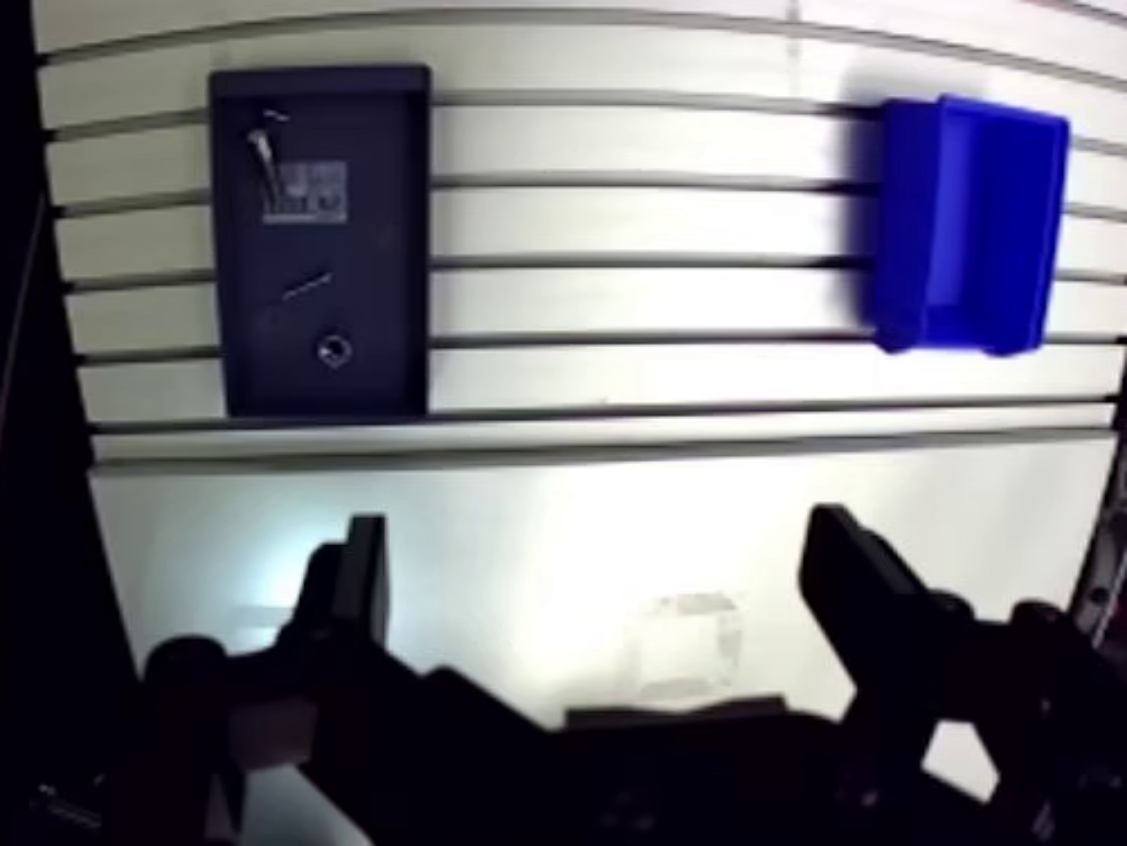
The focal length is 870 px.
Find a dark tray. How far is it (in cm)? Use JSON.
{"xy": [385, 250], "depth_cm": 50.6}
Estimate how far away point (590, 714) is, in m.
0.635
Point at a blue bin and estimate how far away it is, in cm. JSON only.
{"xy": [968, 192], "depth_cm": 49.3}
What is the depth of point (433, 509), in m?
0.568
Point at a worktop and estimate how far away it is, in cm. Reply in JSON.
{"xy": [624, 484], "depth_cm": 56.2}
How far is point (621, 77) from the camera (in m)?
0.471
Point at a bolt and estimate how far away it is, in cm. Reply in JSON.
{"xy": [268, 165], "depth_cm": 47.7}
